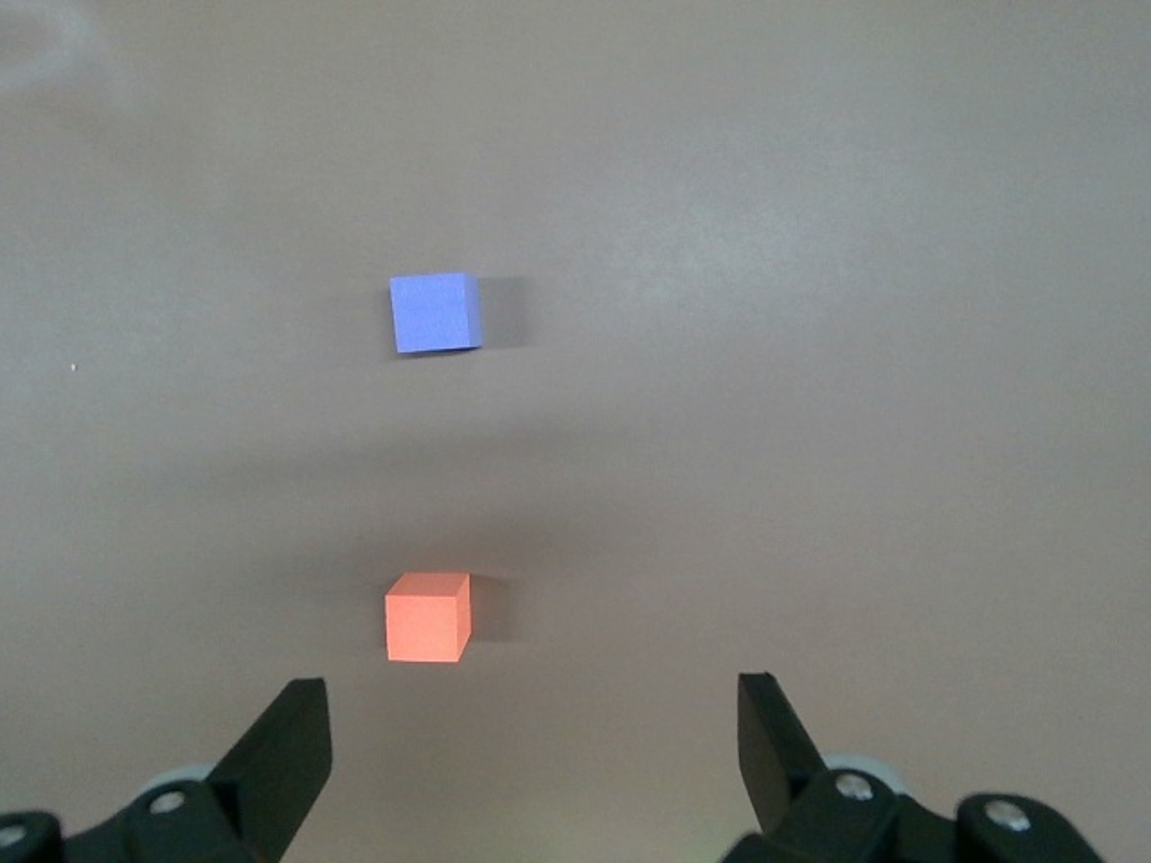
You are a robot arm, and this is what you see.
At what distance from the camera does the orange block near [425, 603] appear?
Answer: Looks like 59.4 centimetres.
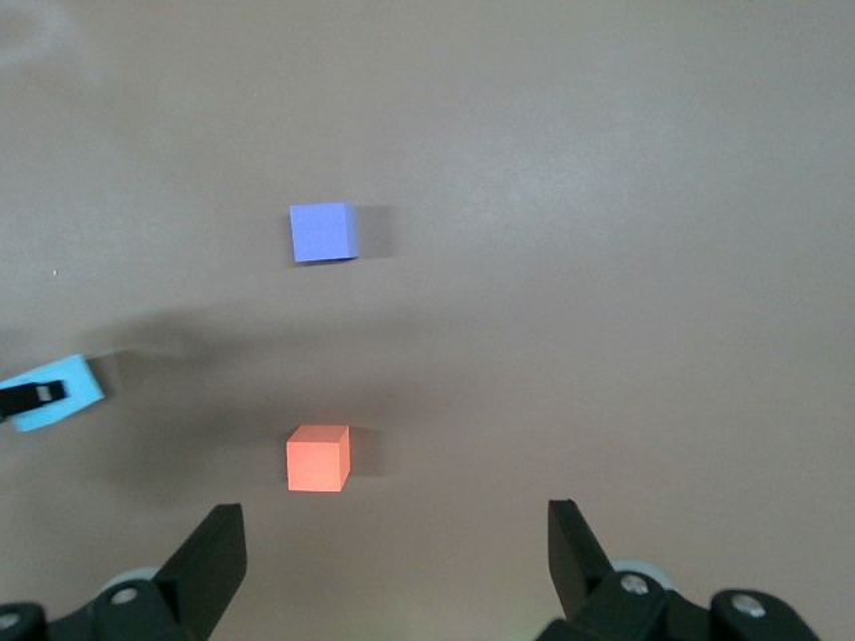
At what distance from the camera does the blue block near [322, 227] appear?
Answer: Looks like 55.1 centimetres.
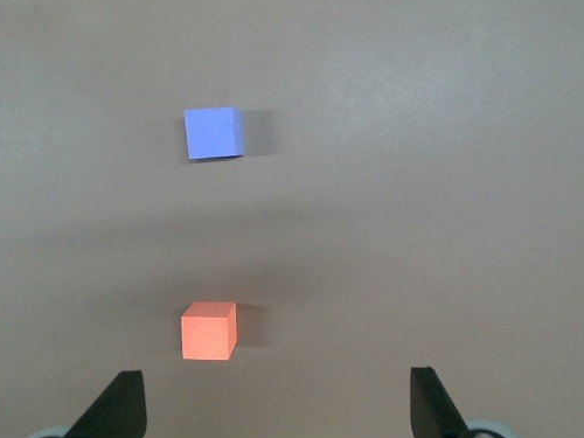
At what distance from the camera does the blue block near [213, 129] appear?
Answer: Looks like 55.1 centimetres.
